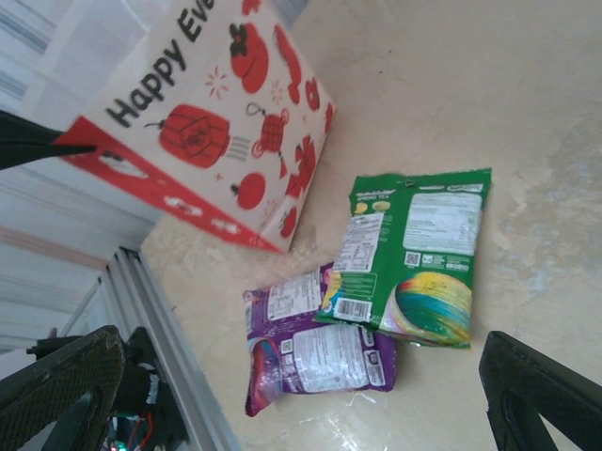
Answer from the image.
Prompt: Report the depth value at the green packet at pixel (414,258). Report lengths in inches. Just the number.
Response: 12.4

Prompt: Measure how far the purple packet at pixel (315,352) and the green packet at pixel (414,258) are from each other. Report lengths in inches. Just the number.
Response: 4.8

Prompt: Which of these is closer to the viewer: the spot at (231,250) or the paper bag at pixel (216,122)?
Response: paper bag at pixel (216,122)

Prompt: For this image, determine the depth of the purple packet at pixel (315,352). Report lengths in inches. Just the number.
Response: 13.1

